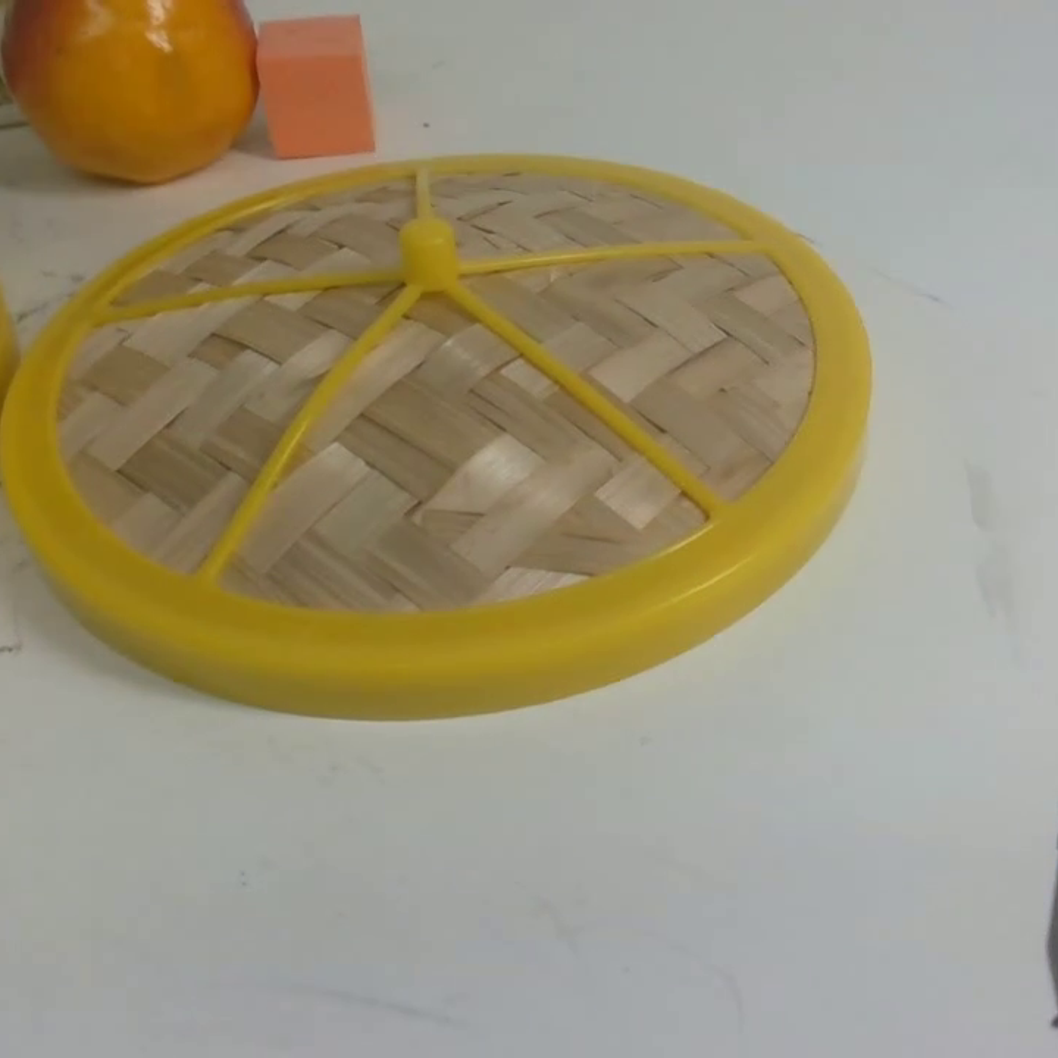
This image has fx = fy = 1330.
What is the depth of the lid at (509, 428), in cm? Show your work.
Physical span ≈ 20.8 cm
Edge pixels: (9, 491), (869, 384)
Span in pixels = √((869 - 9)² + (491 - 384)²) = 867 px
Distance from the camera = focal length × physical span / span in pixels = 1330 × 20.8 / 867 = 31.9 cm
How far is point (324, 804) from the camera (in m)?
0.269
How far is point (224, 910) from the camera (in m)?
0.252
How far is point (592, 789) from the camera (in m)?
0.268
